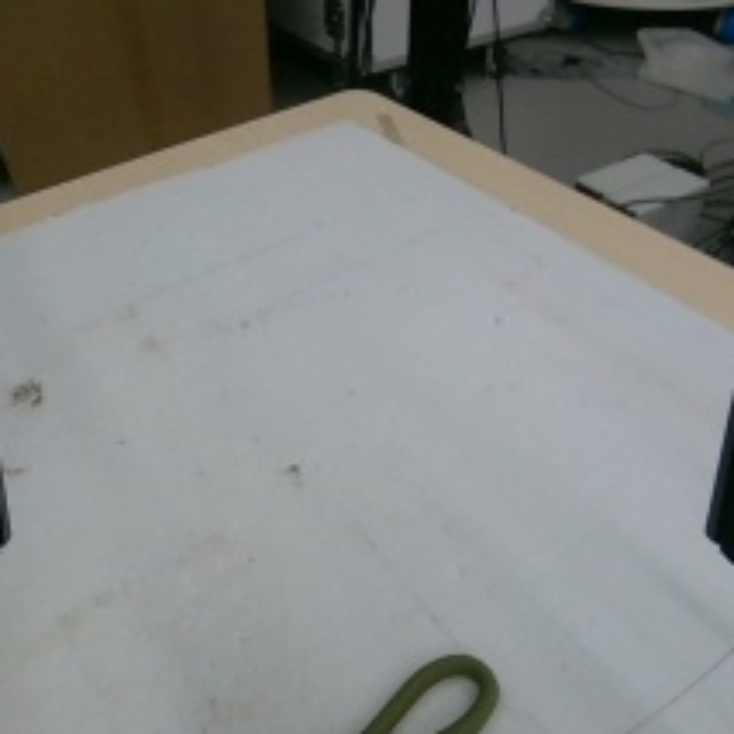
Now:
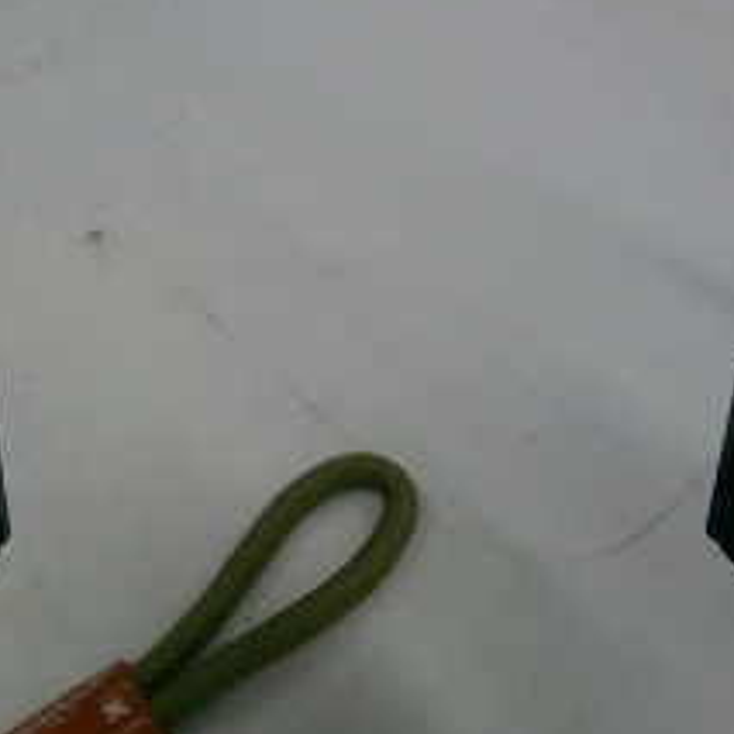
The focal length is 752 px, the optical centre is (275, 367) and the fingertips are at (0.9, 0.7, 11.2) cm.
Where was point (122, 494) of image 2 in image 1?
[315, 651]
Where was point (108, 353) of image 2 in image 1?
[304, 555]
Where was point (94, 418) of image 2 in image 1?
[296, 597]
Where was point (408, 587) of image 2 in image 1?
out of view
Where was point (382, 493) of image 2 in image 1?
[477, 682]
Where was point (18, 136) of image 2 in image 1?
[237, 379]
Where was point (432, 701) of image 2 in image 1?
out of view
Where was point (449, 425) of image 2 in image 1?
[518, 648]
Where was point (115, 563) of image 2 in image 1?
[311, 694]
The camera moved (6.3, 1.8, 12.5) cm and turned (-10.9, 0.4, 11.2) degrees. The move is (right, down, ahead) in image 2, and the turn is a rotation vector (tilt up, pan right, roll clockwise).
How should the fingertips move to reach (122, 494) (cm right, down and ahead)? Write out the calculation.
Match in image 1: (315, 651)
Lens distortion: small
With the camera's turn undone = (315, 651) rotated by (10.9, -0.4, -11.2) degrees = (346, 486)
Shift in x = 346 - 122 = 224 px
Pixels from centre = 346 - 275 = 71 px
Depth = (focal length × move right - pixels from centre × move ahead) / shift = (752 × 6.3 - 71 × 12.5) / 224 = (4737.6 - 887.5) / 224 = 3850.1 / 224 = 17.2 cm
Right of the camera = (x - centre x) × depth / focal length = (122 - 275) × 17.2 / 752 = -3.5 cm
Down from the camera = (y - centre y) × depth / focal length = (494 - 367) × 17.2 / 752 = 2.9 cm
Offset = (right, down, depth) - fingertips = (-3.5, 2.9, 17.2) - (0.9, 0.7, 11.2) = (-4.4, 2.2, 6.0) cm
Is that point where the fingertips would close? no
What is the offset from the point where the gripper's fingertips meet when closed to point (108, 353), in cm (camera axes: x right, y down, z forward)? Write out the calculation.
Match in image 1: (304, 555)
Lens distortion: small
With the camera's turn undone = (304, 555) rotated by (10.9, -0.4, -11.2) degrees = (319, 401)
Shift in x = 319 - 108 = 211 px
Pixels from centre = 319 - 275 = 44 px
Depth = (focal length × move right - pixels from centre × move ahead) / shift = (752 × 6.3 - 44 × 12.5) / 211 = (4737.6 - 550) / 211 = 4187.6 / 211 = 19.8 cm
Right of the camera = (x - centre x) × depth / focal length = (108 - 275) × 19.8 / 752 = -4.4 cm
Down from the camera = (y - centre y) × depth / focal length = (353 - 367) × 19.8 / 752 = -0.4 cm
Offset = (right, down, depth) - fingertips = (-4.4, -0.4, 19.8) - (0.9, 0.7, 11.2) = (-5.3, -1.1, 8.6) cm
Is that point where the fingertips would close? no
